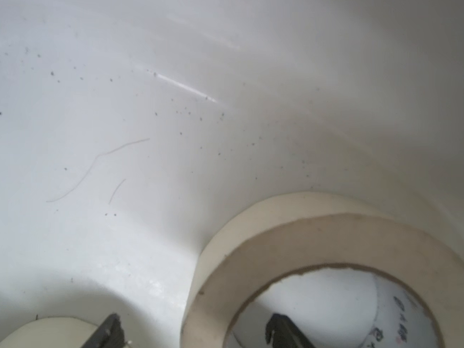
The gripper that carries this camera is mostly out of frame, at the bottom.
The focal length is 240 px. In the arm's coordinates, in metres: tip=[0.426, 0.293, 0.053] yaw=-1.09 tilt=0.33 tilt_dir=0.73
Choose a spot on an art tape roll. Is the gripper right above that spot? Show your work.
Art tape roll: at (384, 299)
Going straight down, the gripper lands at: (199, 330)
Gap right in the image ≈ 0.089 m
Gap up in the image ≈ 0.001 m
Image right, in the arm's axes = (cos(yaw), sin(yaw)) = (cos(-1.09), sin(-1.09)) = (0.462, -0.887)
Image up, in the arm's axes = (-sin(yaw), cos(yaw)) = (0.887, 0.462)
Move = gap right · image right + gap up · image up = 0.089 · (0.462, -0.887) + 0.001 · (0.887, 0.462) = (0.042, -0.078) m
New position = tip + move = (0.426, 0.293) + (0.042, -0.078) = (0.468, 0.215) m
Distance to move = √(0.042² + (-0.078)²) = 0.089 m
Lined up (within 0.02 m)? 0.089 ≥ 0.02, so no
